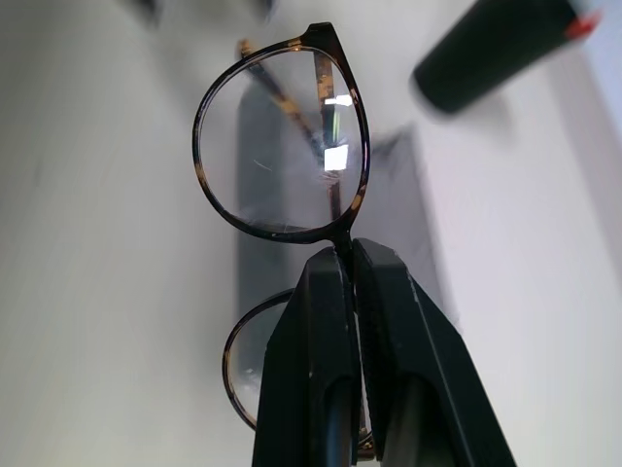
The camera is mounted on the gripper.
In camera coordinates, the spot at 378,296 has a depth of 2.7 inches.
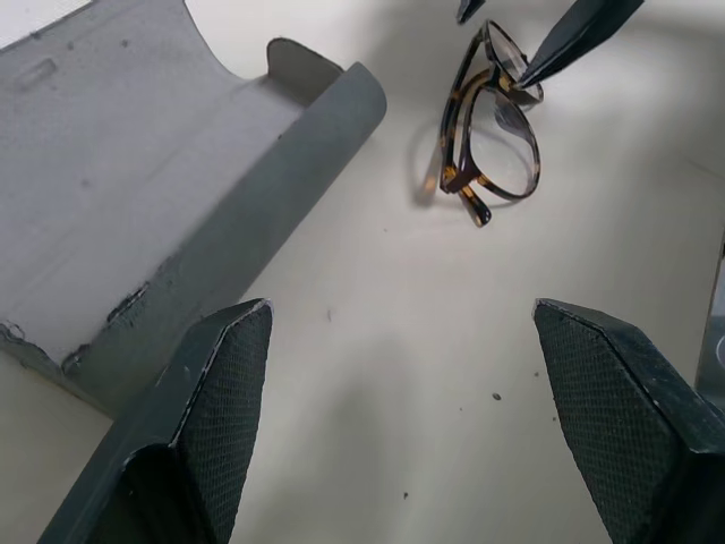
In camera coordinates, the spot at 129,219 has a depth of 6.5 inches.
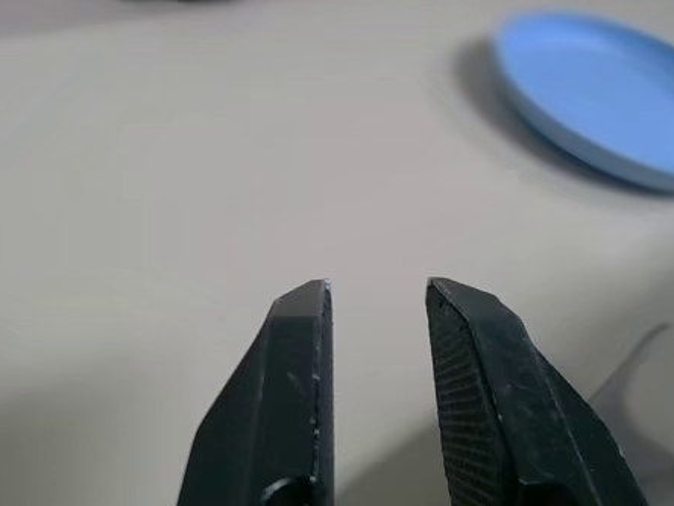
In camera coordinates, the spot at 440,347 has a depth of 3.5 inches.
